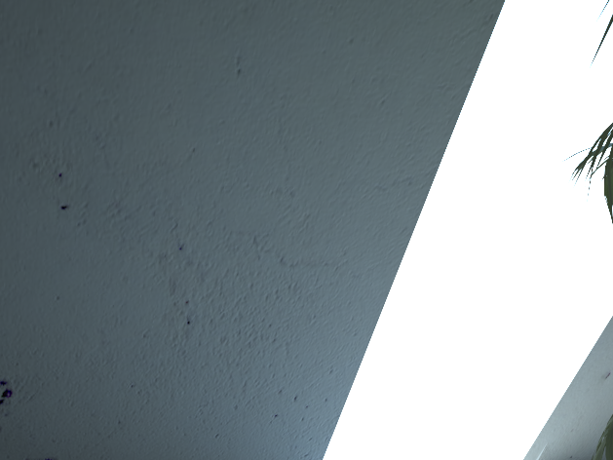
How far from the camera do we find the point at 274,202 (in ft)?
5.56

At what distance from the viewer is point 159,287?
69.5 inches

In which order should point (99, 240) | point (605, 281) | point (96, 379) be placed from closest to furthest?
point (99, 240) → point (96, 379) → point (605, 281)

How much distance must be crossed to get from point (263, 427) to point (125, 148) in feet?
2.94

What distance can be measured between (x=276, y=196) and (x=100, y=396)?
63 centimetres

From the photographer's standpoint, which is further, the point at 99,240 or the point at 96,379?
the point at 96,379

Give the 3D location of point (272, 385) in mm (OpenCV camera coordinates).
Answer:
(-81, 370, 2047)

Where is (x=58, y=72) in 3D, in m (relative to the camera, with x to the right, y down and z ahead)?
(-0.40, -0.25, 1.42)

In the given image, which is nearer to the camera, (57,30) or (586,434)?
(57,30)

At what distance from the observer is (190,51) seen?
57.2 inches

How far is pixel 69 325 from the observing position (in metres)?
1.77

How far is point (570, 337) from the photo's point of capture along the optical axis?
2.36 metres

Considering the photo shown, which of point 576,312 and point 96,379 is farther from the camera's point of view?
point 576,312

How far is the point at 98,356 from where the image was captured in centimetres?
185

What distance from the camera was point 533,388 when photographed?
99.1 inches

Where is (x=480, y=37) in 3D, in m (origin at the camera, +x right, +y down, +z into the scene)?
(0.32, -0.35, 1.57)

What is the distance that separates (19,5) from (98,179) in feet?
1.12

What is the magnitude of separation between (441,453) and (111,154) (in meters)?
1.67

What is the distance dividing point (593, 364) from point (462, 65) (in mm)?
1106

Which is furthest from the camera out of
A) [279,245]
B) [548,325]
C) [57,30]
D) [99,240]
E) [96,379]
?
[548,325]

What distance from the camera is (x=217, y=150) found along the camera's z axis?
62.6 inches

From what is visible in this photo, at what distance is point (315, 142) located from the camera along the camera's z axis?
1.63 metres

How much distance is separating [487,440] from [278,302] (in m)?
1.20
